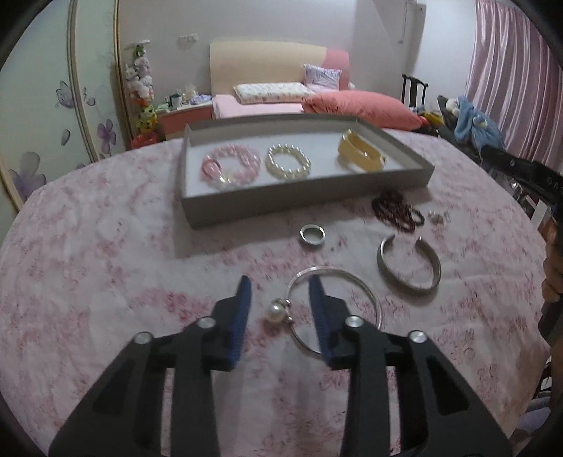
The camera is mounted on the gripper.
### Order the spot at pixel (255, 250) and the spot at pixel (181, 101) by distance to the camera: which is closest?
The spot at pixel (255, 250).

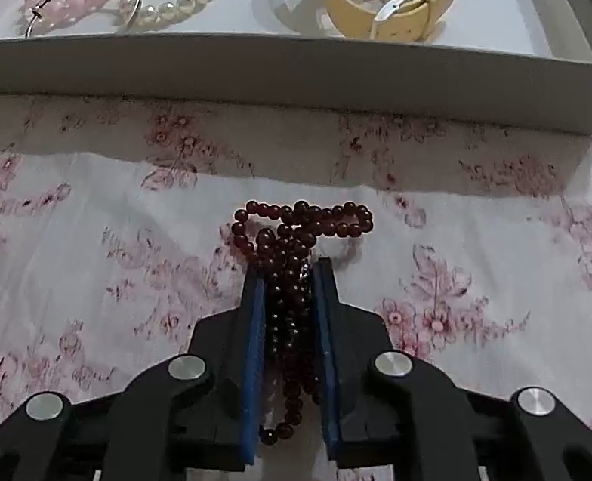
### Order the spot at pixel (216, 378) and the spot at pixel (57, 312) by distance to the camera: which is closest?
The spot at pixel (216, 378).

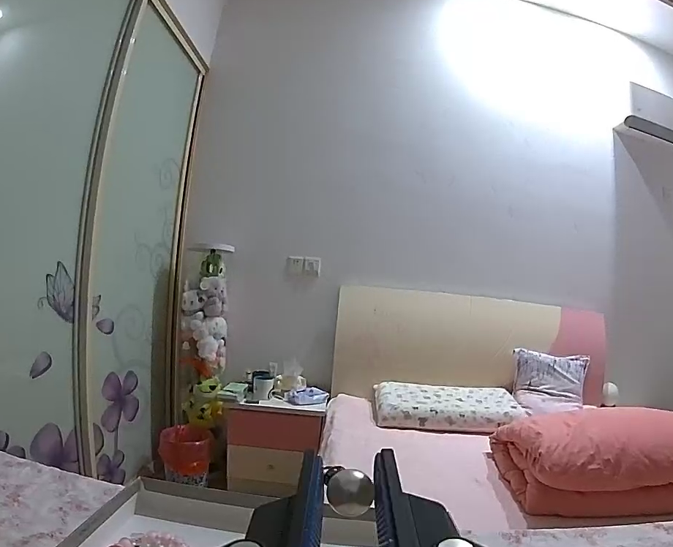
### Order the spot at pixel (630, 224) and the spot at pixel (14, 402) by distance to the camera: which is closest?
The spot at pixel (14, 402).

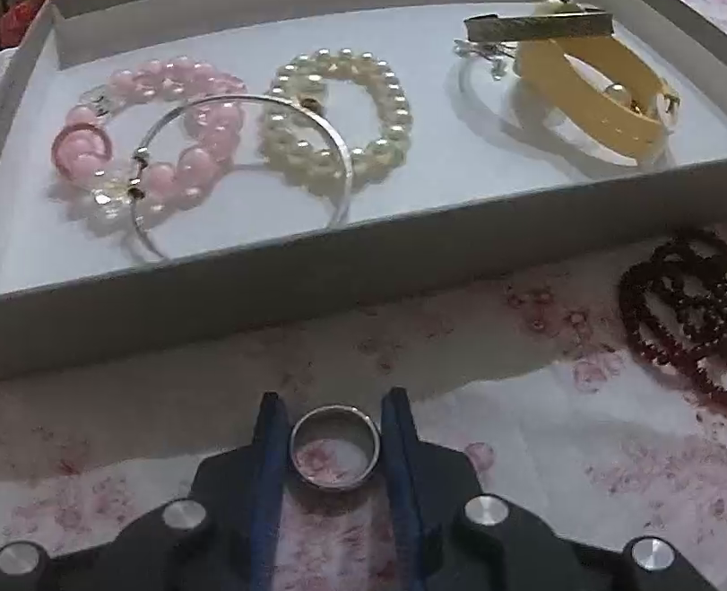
### Order the spot at pixel (349, 475) and the spot at pixel (463, 197) by distance to the camera: which is closest?
The spot at pixel (349, 475).

